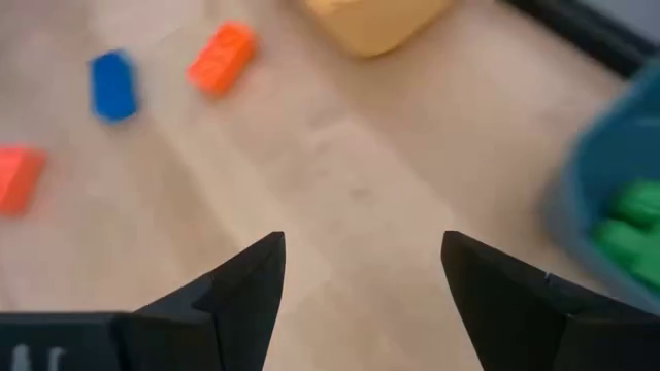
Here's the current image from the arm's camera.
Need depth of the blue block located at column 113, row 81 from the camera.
306 millimeters from the camera.
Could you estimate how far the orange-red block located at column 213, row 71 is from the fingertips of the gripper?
Roughly 243 millimeters.
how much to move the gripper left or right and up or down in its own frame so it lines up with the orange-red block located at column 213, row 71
It's 114 millimeters to the left and 48 millimeters up.
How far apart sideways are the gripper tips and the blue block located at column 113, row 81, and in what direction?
I'd say 213 millimeters to the left.
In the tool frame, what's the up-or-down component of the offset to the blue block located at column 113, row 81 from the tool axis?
Estimate: 39 millimeters up.
